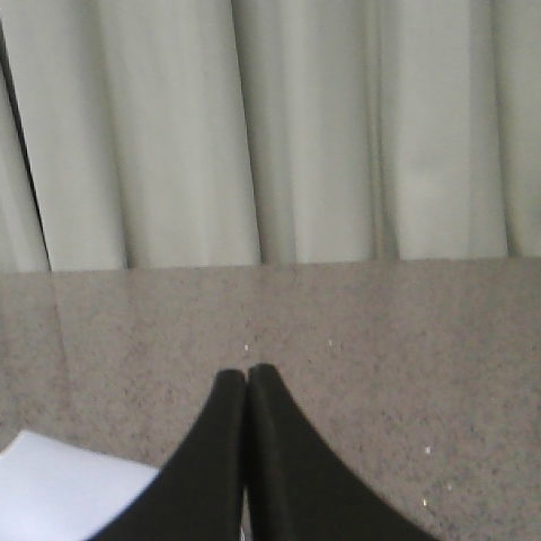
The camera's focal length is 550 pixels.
In the direction the gripper is pointing, how far off is the slipper at (19, 491) in centimeters? Reply in plain English.
Answer:
The slipper at (19, 491) lies ahead of the gripper tips, along the gripper axis, by 10.4cm.
How far must the end effector travel sideways and vertically to aim directly at the slipper at (19, 491) in centimeters? Reply in plain English.
Answer:
In its own frame, the gripper should go toward the slipper at (19, 491) by 10.4cm left and 11.8cm down.
